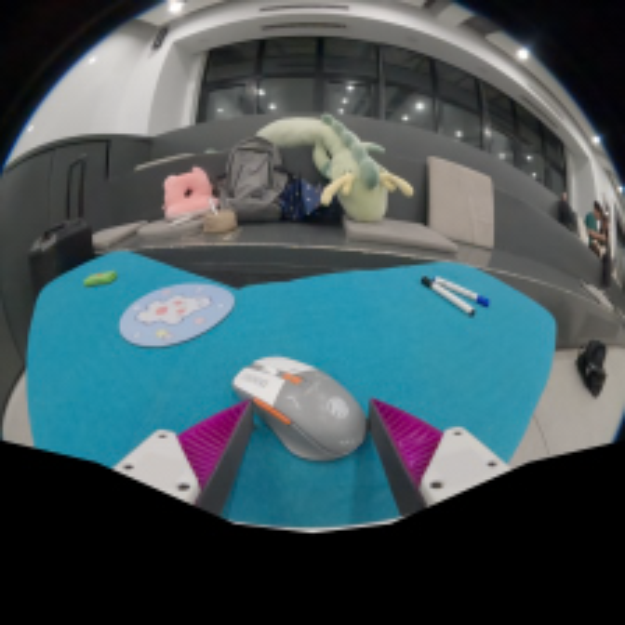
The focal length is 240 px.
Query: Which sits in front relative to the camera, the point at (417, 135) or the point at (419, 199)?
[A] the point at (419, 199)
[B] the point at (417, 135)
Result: [A]
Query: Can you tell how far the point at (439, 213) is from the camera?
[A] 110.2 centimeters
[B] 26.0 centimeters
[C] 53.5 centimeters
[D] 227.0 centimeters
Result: [A]
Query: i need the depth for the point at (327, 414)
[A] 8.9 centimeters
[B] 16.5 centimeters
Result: [B]
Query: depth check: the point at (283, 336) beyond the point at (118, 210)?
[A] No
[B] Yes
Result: [A]
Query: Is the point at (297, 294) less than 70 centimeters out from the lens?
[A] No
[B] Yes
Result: [B]
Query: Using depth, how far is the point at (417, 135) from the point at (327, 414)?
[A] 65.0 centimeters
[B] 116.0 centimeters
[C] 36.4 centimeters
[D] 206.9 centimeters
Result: [D]
